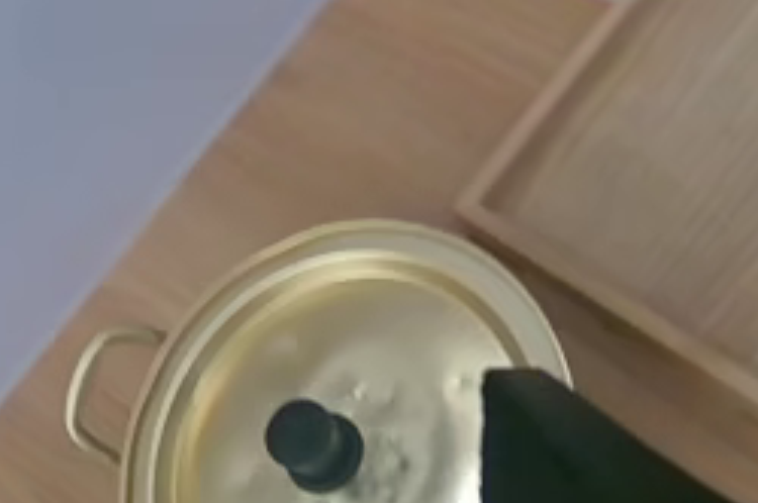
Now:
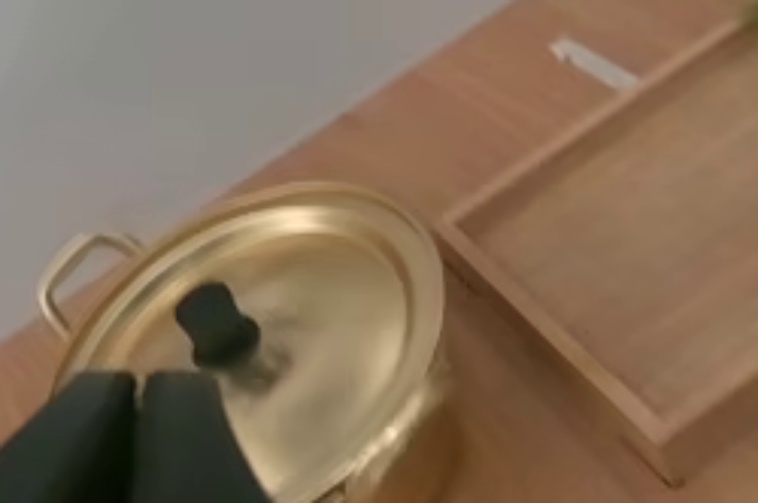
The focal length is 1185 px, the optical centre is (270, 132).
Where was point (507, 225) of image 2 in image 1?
[531, 188]
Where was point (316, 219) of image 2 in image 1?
[353, 264]
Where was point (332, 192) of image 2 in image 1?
[359, 230]
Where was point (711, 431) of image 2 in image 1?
out of view
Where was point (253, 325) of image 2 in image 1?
[348, 426]
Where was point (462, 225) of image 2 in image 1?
[486, 202]
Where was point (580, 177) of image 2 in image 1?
[589, 110]
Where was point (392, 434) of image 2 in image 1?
out of view
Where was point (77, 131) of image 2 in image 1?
[8, 191]
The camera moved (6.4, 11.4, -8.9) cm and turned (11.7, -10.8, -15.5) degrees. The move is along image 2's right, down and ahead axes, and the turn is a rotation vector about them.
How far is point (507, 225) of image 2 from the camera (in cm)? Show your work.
In image 1: (531, 188)
Lens distortion: small
With the camera's turn undone = (531, 188) rotated by (-11.7, 10.8, 15.5) degrees = (729, 554)
Parallax in y = 554 - 225 = 329 px
Pixels from centre = 554 - 132 = 422 px
Depth = (focal length * move down - pixels from centre * move ahead) / parallax = (1185 * 11.4 - 422 * (-8.9)) / 329 = (13509 - (-3755.8)) / 329 = 17264.8 / 329 = 52.5 cm
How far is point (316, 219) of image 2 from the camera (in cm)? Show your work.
In image 1: (353, 264)
Lens distortion: small
With the camera's turn undone = (353, 264) rotated by (-11.7, 10.8, 15.5) degrees = (514, 575)
Parallax in y = 575 - 219 = 356 px
Pixels from centre = 575 - 132 = 443 px
Depth = (focal length * move down - pixels from centre * move ahead) / parallax = (1185 * 11.4 - 443 * (-8.9)) / 356 = (13509 - (-3942.7)) / 356 = 17451.7 / 356 = 49.0 cm
